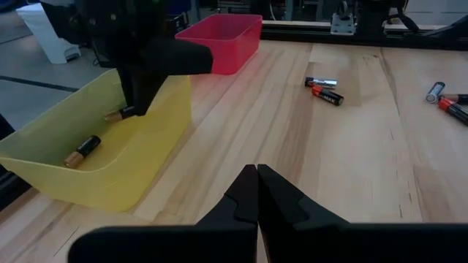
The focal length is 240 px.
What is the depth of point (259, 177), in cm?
8.8
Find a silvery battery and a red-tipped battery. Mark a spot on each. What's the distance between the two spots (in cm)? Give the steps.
Silvery battery: at (434, 92), depth ≈ 33.9 cm
Red-tipped battery: at (329, 96), depth ≈ 35.0 cm
Offset in the image plane ≈ 14.9 cm
Depth offset = 35.0 − 33.9 = 1.1 cm
Total distance = √(offset in the image plane² + depth offset²) = √(14.9² + 1.1²) = 14.9 cm
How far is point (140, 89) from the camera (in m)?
0.267
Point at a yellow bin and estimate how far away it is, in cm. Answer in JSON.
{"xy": [106, 185], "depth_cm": 19.9}
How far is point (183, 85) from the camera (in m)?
0.294
